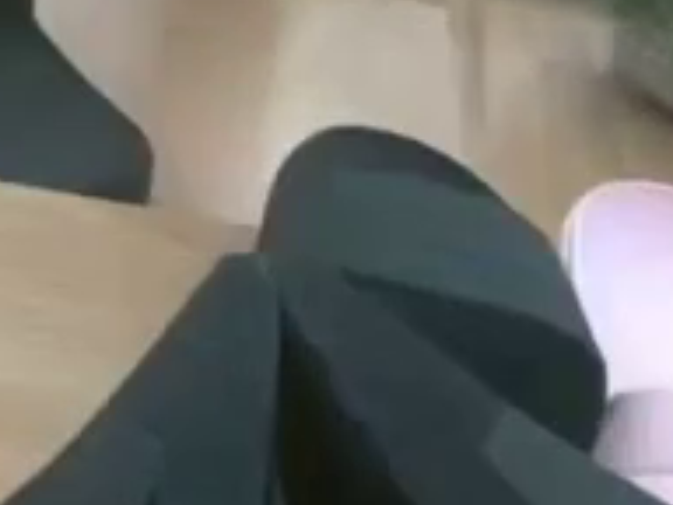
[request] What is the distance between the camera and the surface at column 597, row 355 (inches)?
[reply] 11.7 inches
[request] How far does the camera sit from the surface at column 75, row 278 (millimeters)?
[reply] 355 millimeters
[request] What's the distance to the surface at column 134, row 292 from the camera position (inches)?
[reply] 14.1 inches
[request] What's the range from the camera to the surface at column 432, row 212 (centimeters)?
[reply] 32.4 centimeters
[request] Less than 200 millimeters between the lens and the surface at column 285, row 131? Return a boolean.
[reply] False
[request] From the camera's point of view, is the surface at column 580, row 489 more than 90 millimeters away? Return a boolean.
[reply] False
